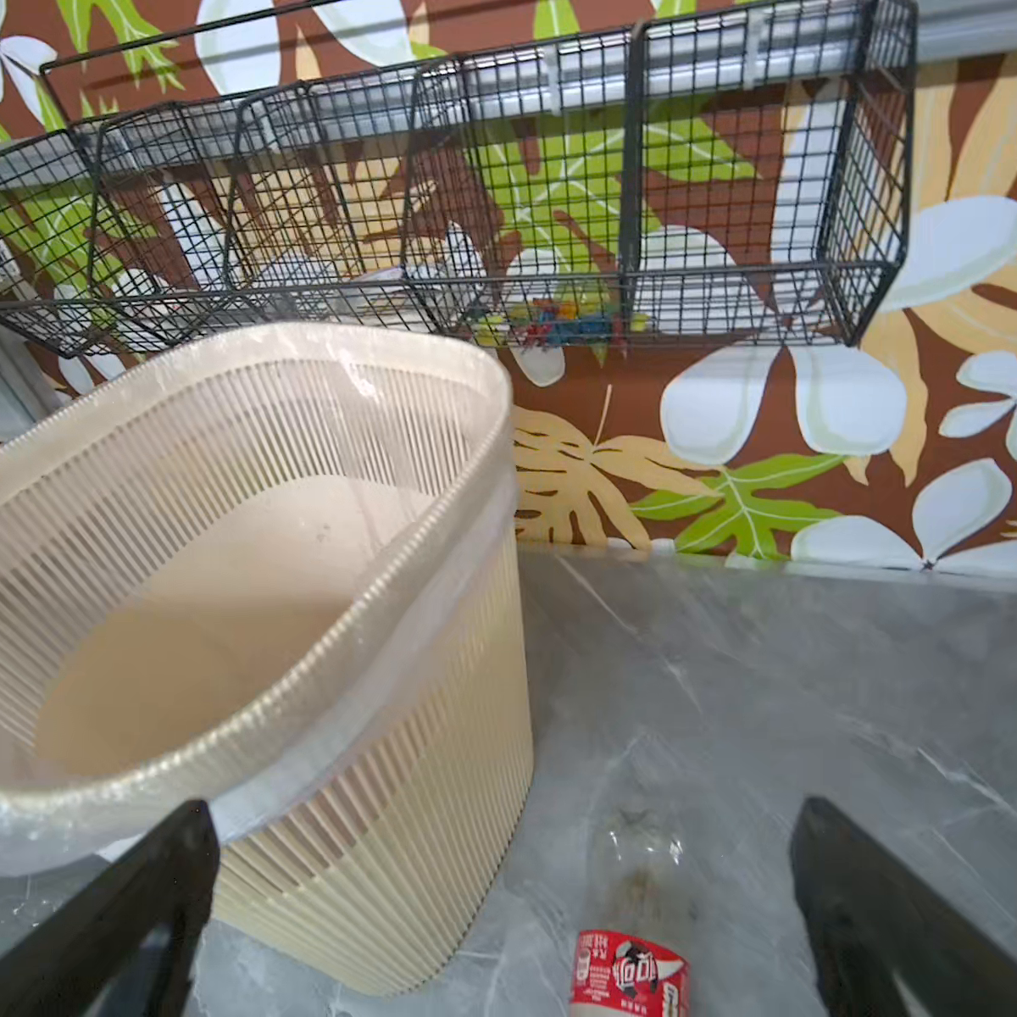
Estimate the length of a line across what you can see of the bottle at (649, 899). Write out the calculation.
Actual size ≈ 6.4 cm
Edge pixels: (588, 898), (691, 900)
Size in the image = √((691 - 588)² + (900 - 898)²) = 103 px
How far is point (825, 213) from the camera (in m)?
0.35
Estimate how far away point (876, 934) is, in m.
0.07
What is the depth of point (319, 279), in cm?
50.9
